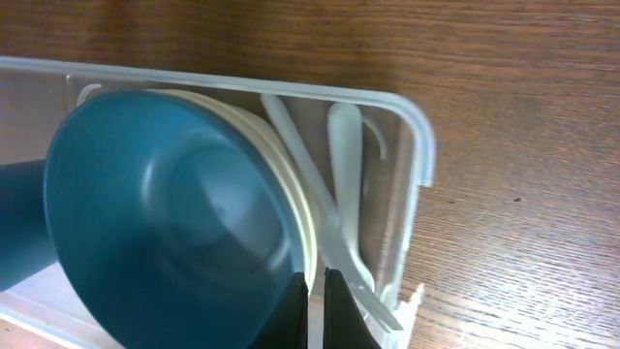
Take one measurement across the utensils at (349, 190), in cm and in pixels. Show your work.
Physical size ≈ 11.6 cm
Edges: (343, 104), (355, 269)
Apparent size = √((355 - 343)² + (269 - 104)²) = 165 px
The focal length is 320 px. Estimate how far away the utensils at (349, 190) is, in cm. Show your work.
Depth = focal length × physical size / apparent size = 320 × 11.6 / 165 = 22.5 cm
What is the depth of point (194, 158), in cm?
22.9
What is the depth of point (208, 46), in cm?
22.6
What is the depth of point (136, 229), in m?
0.230
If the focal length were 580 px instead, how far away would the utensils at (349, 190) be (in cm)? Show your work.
Depth = focal length × physical size / apparent size = 580 × 11.6 / 165 = 40.8 cm
